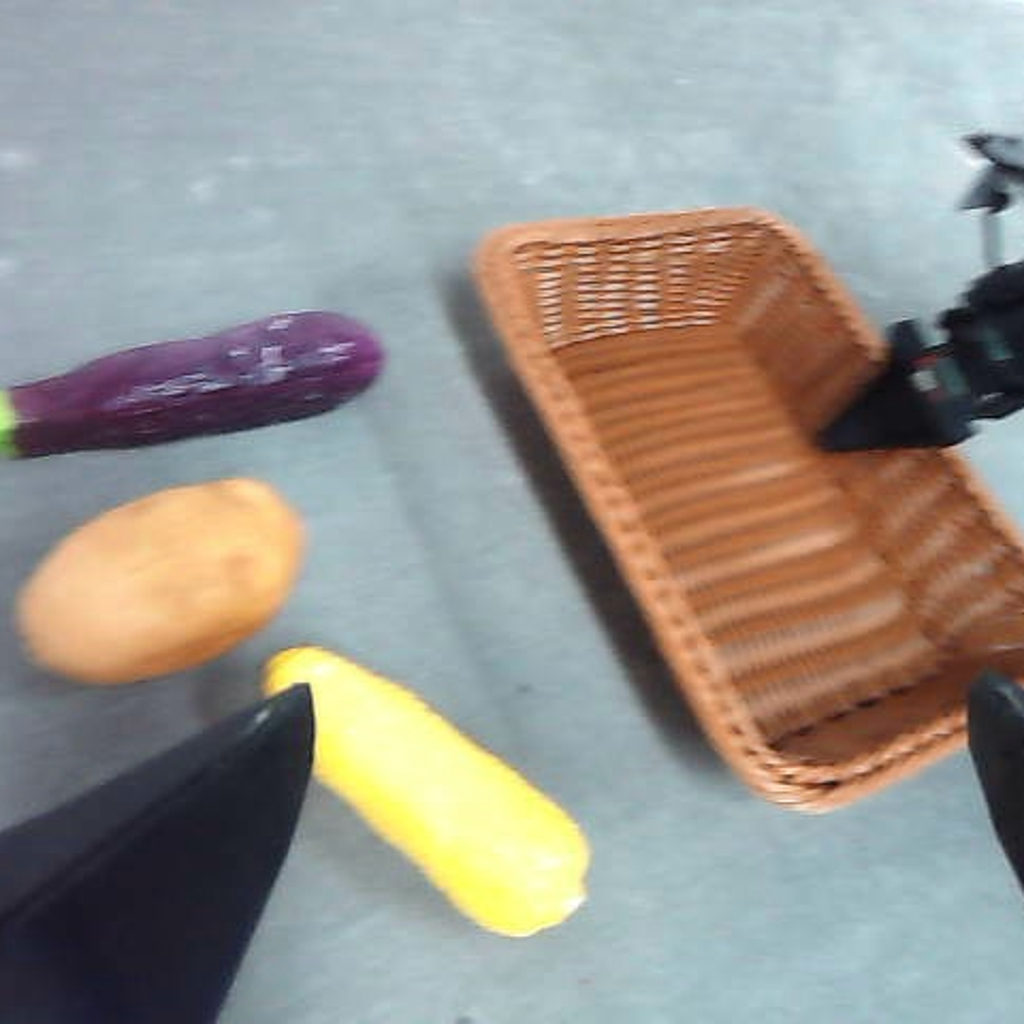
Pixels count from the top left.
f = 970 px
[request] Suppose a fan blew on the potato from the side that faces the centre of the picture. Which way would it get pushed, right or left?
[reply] left
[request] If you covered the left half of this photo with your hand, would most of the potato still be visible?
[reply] no
